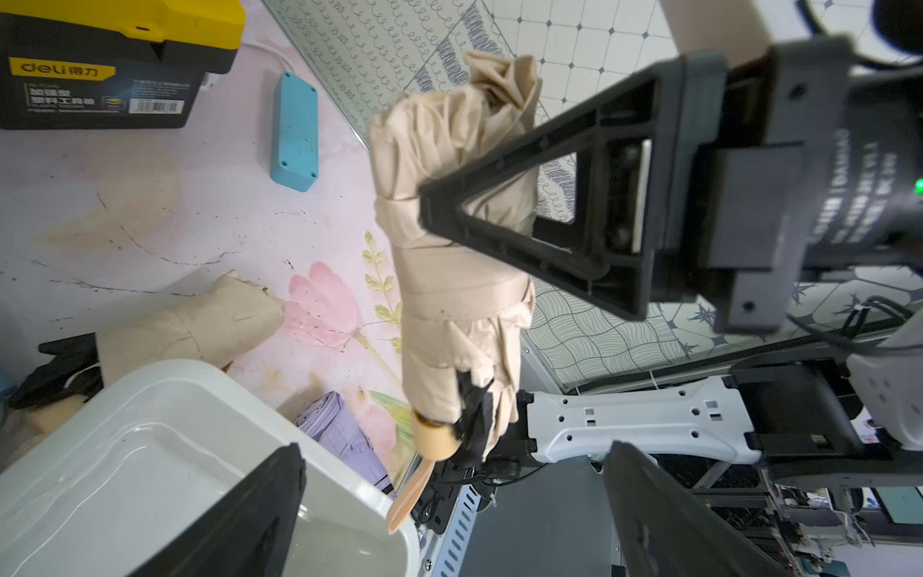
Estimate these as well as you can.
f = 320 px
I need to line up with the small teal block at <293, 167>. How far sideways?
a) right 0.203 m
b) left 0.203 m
b
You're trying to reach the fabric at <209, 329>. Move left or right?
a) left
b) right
a
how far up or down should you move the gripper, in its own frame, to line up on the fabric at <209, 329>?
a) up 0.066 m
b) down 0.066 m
b
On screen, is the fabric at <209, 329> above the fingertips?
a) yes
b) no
a
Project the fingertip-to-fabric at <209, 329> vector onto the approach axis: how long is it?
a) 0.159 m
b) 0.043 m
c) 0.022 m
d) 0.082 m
a
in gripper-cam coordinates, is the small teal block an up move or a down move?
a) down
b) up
b
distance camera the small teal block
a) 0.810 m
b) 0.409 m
b
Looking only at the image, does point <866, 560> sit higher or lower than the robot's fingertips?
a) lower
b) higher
a
